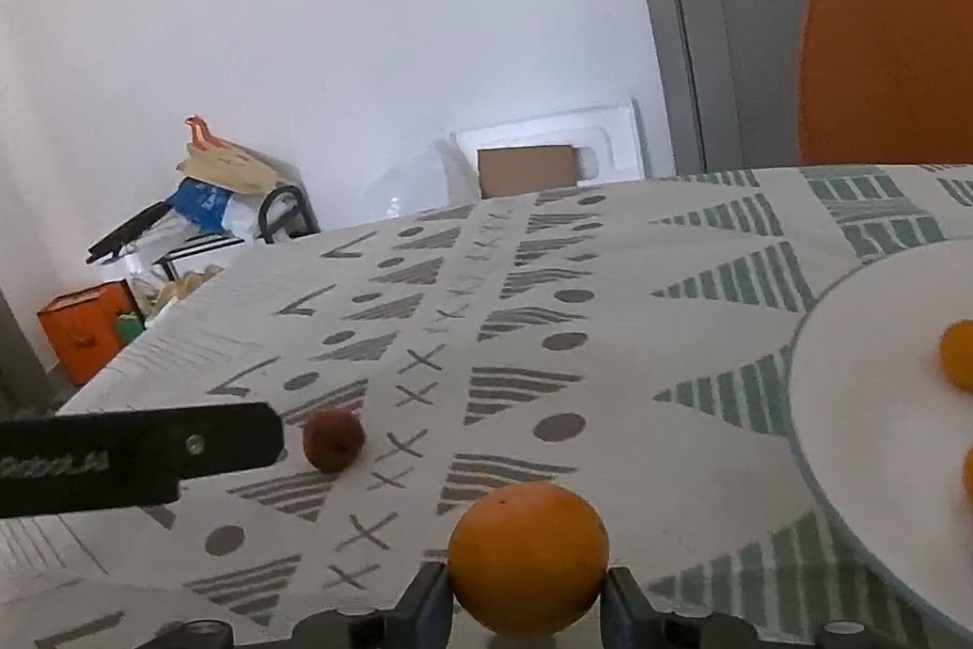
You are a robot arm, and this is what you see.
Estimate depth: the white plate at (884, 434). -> approximately 19.0 cm
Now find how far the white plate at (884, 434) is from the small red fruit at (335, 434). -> approximately 19.4 cm
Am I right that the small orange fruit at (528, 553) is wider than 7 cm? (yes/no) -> no
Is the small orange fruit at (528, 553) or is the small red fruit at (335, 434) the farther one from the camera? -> the small red fruit
